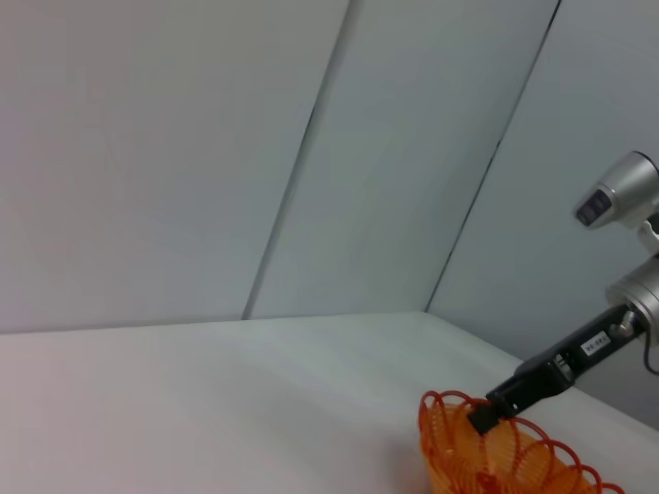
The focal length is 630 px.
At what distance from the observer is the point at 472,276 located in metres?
0.91

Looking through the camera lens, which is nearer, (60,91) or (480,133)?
(60,91)

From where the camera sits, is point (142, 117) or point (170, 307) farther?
point (170, 307)

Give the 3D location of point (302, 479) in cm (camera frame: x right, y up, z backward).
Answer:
(-1.2, -14.0, -38.4)

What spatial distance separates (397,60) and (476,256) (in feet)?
1.23

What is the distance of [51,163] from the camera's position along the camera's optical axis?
40.4cm

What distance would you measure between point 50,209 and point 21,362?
100mm

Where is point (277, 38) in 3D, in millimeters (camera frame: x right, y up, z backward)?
(-36, 166, -495)

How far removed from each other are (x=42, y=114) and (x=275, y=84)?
0.627 feet

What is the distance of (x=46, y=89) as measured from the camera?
38.1 cm

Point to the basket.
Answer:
(450, 453)

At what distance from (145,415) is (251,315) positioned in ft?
0.79

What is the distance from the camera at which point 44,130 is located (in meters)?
0.39

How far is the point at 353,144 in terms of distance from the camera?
62.7 cm

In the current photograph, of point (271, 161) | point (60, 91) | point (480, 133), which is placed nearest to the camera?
point (60, 91)

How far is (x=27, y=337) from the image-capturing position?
437 mm

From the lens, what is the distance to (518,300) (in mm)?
876

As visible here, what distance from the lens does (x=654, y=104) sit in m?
0.78
